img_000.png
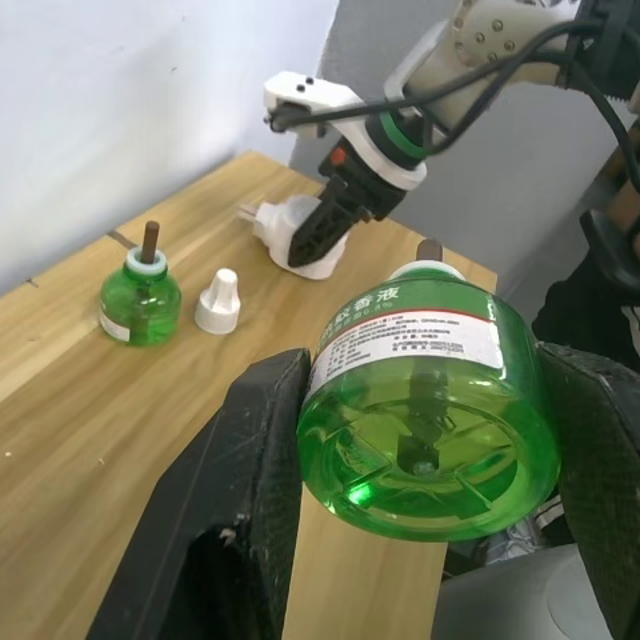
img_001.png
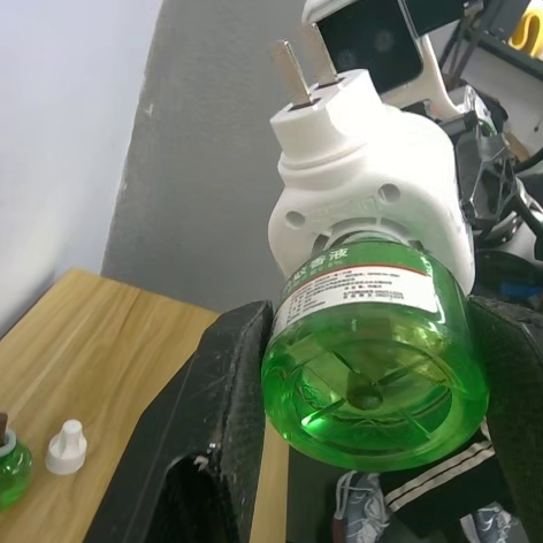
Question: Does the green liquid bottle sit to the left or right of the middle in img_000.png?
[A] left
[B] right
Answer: A

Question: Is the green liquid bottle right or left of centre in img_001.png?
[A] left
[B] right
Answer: B

